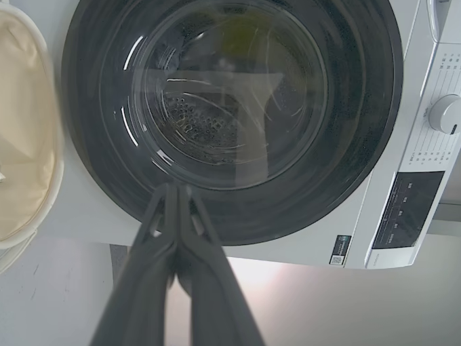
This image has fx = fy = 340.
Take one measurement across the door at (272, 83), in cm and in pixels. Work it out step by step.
Real span ≈ 47.2 cm
Endpoints: (62, 83), (401, 83)
Span in the image = 401 − 62 = 339 px
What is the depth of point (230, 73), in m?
0.522
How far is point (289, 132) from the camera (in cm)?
53.1
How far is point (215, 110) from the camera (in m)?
0.547
